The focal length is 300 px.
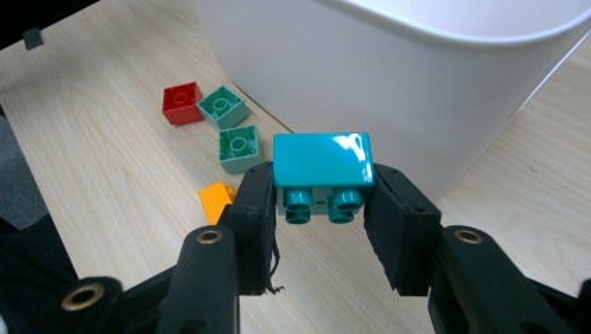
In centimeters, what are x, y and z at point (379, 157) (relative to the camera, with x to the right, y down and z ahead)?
(4.9, -0.5, 17.5)

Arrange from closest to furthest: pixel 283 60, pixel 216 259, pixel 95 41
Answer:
pixel 216 259 < pixel 283 60 < pixel 95 41

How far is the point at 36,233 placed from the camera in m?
0.346

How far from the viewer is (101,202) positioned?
25.4cm

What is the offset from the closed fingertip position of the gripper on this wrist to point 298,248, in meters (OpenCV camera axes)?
(-0.006, 0.051, 0.101)

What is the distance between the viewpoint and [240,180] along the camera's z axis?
0.813 feet

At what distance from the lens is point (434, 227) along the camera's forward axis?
7.1 centimetres

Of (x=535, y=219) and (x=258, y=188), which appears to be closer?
(x=258, y=188)

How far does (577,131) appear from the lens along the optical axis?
23.6 cm

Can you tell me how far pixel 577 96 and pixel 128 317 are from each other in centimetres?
34.4

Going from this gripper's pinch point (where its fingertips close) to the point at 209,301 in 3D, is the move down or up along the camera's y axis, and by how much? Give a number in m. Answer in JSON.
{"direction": "down", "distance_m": 0.016}

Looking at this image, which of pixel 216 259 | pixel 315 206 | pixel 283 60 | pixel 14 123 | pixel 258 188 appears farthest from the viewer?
pixel 14 123

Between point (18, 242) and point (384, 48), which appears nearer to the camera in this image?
point (384, 48)

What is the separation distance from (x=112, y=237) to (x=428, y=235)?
0.243 m

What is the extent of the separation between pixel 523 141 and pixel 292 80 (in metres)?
0.191

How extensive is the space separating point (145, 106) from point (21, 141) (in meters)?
0.129

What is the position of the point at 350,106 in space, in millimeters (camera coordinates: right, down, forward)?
(29, -31, 158)

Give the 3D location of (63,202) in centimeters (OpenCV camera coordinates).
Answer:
(-20.0, 3.1, 25.9)

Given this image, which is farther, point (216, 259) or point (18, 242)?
point (18, 242)

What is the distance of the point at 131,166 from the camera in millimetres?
270

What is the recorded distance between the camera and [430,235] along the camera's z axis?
72mm

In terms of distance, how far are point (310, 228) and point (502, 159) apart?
0.515 ft

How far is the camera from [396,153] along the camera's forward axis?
16.2 cm

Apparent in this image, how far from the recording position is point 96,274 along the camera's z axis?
22.1 centimetres

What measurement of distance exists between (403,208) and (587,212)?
0.215 meters

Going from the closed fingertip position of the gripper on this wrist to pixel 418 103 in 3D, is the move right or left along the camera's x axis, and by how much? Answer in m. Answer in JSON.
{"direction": "right", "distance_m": 0.041}

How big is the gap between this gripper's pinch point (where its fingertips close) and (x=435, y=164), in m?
0.080
